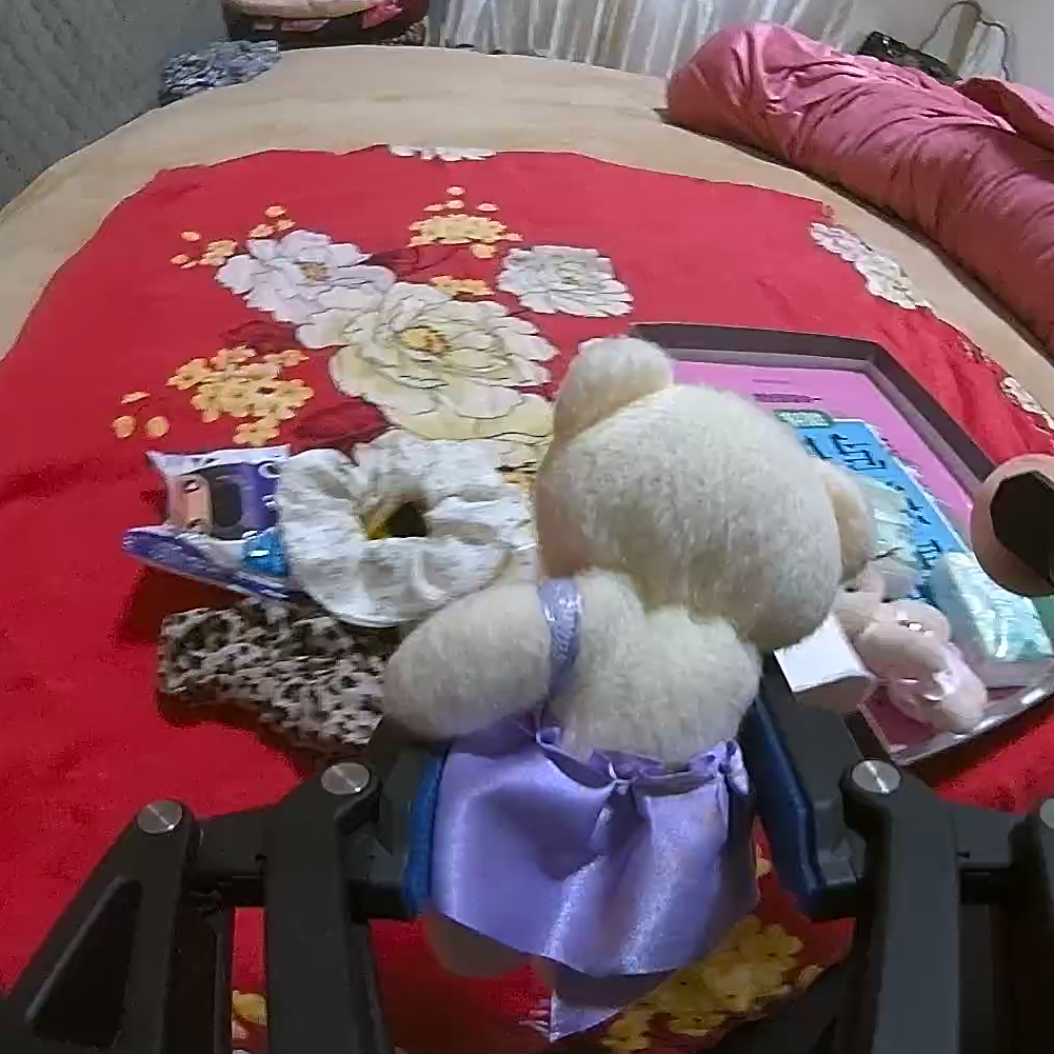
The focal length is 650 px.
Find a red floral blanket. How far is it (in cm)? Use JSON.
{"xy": [301, 299], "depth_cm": 42.2}
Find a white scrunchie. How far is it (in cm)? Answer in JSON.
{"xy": [331, 498], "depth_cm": 25.2}
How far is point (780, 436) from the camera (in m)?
0.099
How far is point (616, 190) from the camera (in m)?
0.671
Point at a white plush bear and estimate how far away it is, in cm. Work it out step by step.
Location: (704, 541)
Opposite edges: (556, 731), (753, 405)
Apparent size = √((753 - 556)² + (731 - 405)²) = 381 px
True size ≈ 5.6 cm
Depth = focal length × true size / apparent size = 650 × 5.6 / 381 = 9.6 cm
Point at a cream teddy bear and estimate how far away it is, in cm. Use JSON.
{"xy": [594, 694], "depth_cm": 8.2}
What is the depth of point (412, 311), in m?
0.438
